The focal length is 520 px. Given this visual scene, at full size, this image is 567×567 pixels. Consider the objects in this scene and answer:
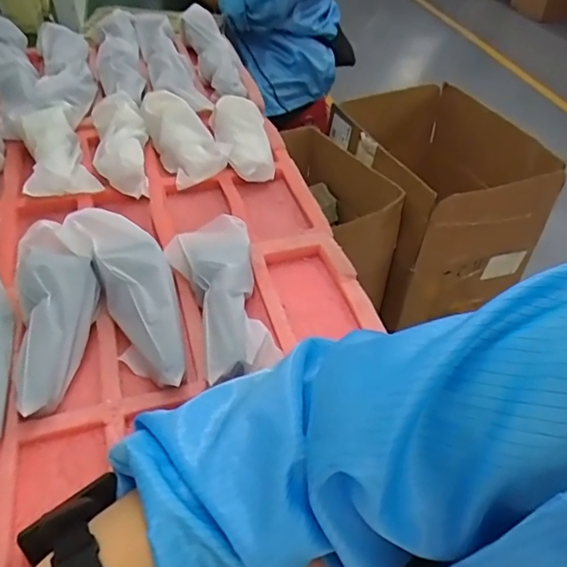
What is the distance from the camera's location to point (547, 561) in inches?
7.49

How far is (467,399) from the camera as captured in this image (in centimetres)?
23.8

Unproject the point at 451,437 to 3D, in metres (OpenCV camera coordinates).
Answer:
(0.080, 0.073, 0.247)

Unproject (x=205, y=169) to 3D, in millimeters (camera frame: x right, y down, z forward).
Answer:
(-102, -150, 685)

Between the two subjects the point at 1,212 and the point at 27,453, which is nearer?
the point at 27,453

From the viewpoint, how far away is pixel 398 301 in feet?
4.196

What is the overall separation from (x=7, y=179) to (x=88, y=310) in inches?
11.93

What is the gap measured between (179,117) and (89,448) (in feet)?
1.525

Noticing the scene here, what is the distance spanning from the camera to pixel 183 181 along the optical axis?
0.679 m

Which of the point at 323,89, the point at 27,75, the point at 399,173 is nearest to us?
the point at 27,75

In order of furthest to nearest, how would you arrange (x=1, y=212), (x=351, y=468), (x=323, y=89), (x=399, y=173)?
(x=323, y=89) > (x=399, y=173) > (x=1, y=212) > (x=351, y=468)

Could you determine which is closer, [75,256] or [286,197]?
[75,256]

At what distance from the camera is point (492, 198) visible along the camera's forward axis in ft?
3.690

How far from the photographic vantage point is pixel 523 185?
1.145 metres

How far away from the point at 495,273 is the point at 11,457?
1.232 metres

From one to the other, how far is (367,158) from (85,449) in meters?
1.008

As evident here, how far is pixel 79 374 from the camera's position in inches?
18.40

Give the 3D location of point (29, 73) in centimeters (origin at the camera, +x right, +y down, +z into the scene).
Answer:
(-37.1, -30.6, 76.0)

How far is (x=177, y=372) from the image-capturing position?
0.435 meters

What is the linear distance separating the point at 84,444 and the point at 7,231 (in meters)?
0.314

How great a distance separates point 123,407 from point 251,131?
42.0 cm

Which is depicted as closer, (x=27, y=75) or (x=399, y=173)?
(x=27, y=75)

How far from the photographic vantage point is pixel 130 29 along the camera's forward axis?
0.893 m
